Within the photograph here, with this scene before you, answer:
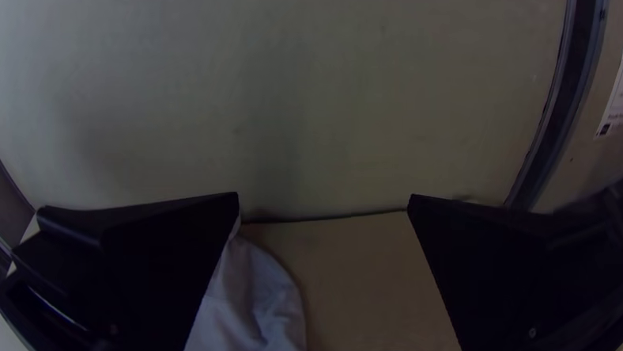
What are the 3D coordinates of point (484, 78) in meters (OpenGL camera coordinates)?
(0.232, 0.122, -0.293)

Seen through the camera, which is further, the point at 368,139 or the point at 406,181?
the point at 406,181

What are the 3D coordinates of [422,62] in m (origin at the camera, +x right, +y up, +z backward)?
(0.133, 0.132, -0.285)

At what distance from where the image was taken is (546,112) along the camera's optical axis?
1.043 ft

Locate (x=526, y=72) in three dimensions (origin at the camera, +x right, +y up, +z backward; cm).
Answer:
(31.2, 13.4, -27.9)

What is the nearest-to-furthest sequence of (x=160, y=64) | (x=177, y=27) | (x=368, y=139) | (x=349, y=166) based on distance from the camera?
(x=177, y=27) < (x=160, y=64) < (x=368, y=139) < (x=349, y=166)

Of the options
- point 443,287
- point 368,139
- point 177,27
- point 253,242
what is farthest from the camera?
point 253,242

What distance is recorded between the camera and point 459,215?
0.237 ft

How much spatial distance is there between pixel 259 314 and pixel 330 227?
184 millimetres

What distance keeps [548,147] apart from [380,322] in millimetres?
436

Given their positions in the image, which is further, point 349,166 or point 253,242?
point 253,242

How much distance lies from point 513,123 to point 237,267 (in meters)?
0.497

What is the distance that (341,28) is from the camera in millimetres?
262

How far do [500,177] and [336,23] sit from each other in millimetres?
407

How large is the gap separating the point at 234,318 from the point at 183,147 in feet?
0.862

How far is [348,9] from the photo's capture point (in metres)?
0.246

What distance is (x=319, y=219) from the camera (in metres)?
0.484

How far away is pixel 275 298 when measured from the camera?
1.187 feet

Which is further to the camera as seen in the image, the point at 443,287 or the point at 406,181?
the point at 406,181

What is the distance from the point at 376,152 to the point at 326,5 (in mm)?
214

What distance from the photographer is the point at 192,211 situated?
0.256 feet

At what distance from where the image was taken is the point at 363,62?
0.290 metres

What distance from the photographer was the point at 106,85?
309mm
